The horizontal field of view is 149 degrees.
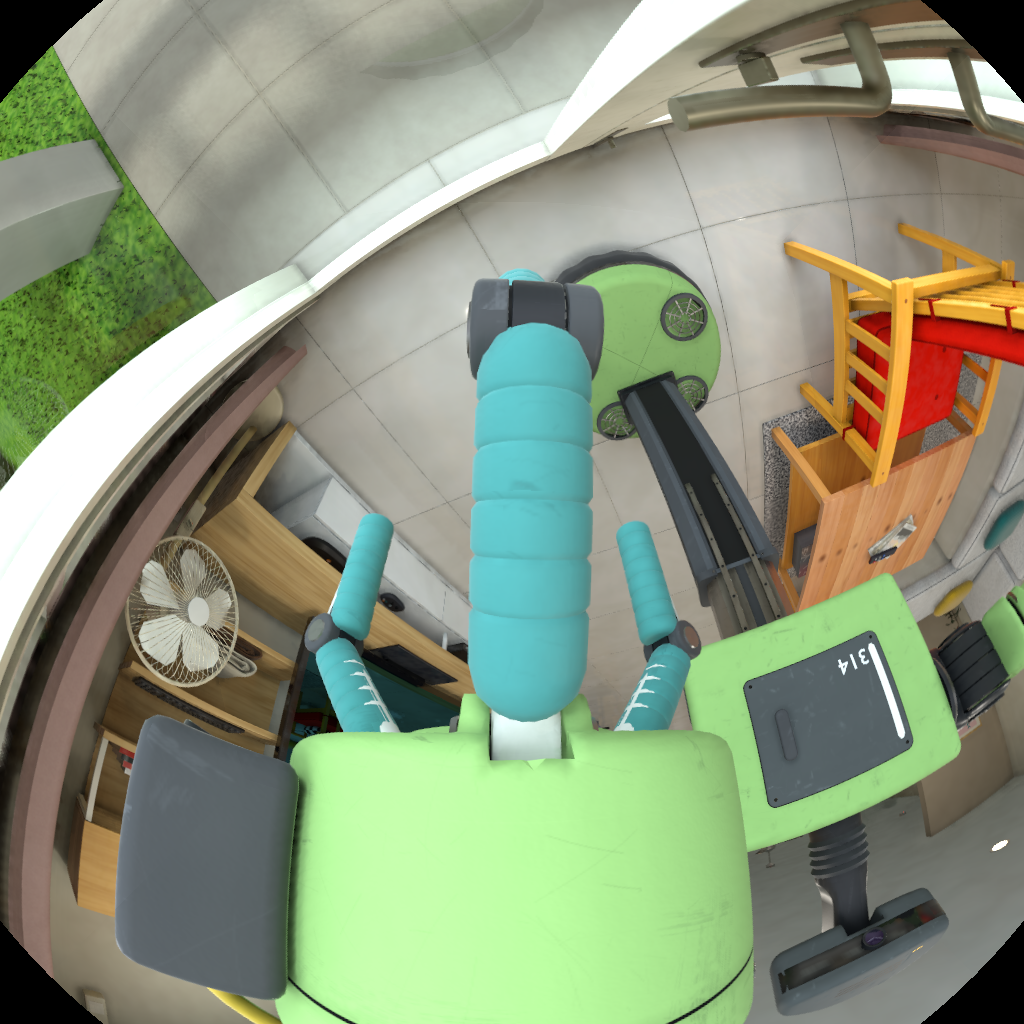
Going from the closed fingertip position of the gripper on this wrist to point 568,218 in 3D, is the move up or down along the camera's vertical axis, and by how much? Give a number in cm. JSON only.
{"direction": "up", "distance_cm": 81.4}

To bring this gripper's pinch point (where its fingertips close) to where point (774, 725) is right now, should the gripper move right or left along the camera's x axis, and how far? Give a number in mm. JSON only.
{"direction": "right", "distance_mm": 245}

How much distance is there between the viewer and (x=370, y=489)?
162.5cm

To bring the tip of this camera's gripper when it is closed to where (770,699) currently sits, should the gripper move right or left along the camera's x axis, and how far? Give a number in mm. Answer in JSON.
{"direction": "right", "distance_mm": 247}

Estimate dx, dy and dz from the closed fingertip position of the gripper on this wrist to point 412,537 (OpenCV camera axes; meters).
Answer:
(-0.475, 0.137, 1.717)

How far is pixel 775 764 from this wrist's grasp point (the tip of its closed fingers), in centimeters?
36.1

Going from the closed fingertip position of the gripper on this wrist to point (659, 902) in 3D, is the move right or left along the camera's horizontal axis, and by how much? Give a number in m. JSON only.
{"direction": "right", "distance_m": 0.016}

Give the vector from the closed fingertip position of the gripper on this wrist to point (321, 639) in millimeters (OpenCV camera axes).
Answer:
(-57, 54, -23)

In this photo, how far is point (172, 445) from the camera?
4.252ft

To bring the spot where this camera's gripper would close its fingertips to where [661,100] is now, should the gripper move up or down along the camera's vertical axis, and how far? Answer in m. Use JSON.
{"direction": "up", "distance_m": 0.497}

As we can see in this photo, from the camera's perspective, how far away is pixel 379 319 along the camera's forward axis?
1107 millimetres

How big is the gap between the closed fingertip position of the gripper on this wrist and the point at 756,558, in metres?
0.60

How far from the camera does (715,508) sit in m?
0.67

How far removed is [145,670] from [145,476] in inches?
32.63

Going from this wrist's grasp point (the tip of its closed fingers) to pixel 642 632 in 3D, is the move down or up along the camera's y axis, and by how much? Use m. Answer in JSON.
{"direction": "down", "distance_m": 0.054}

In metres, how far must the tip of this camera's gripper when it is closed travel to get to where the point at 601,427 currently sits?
1.06

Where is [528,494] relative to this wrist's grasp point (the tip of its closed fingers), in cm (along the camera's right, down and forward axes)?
(0.2, 1.3, -9.1)

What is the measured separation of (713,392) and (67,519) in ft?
5.58

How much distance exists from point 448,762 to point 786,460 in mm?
1938

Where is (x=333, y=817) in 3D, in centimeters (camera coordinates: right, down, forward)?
(-2.0, 3.5, 3.2)
